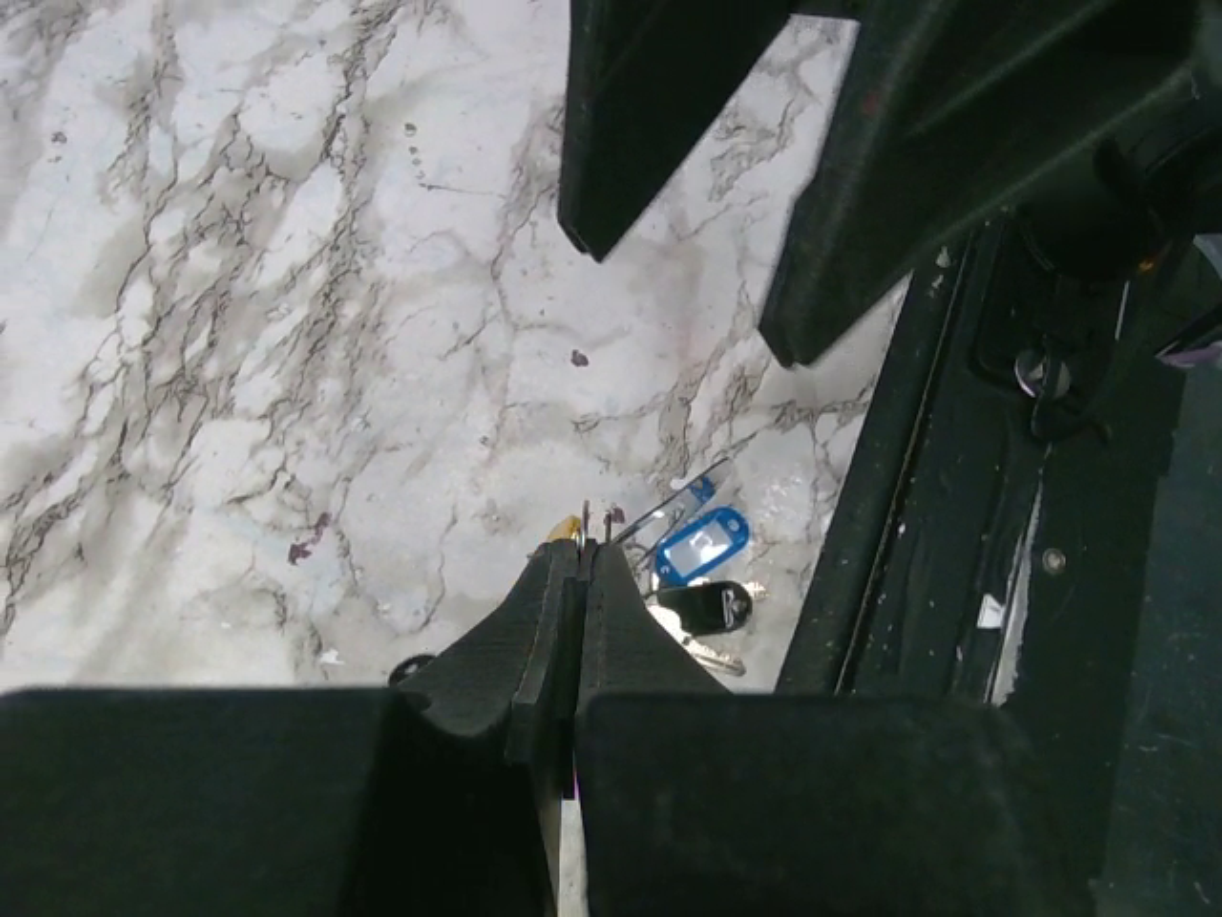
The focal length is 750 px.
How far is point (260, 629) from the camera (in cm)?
30.2
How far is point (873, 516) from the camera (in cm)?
35.7
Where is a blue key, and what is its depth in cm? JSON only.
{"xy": [699, 543], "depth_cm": 33.8}
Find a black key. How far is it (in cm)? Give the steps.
Pixel: (705, 608)
Endpoints: (676, 613), (754, 602)
Apparent size = √((754 − 676)² + (613 − 602)²) = 79 px
Physical size ≈ 3.5 cm
Distance from the camera = focal length × physical size ÷ apparent size = 750 × 3.5 ÷ 79 = 33.2 cm
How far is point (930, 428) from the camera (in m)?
0.375
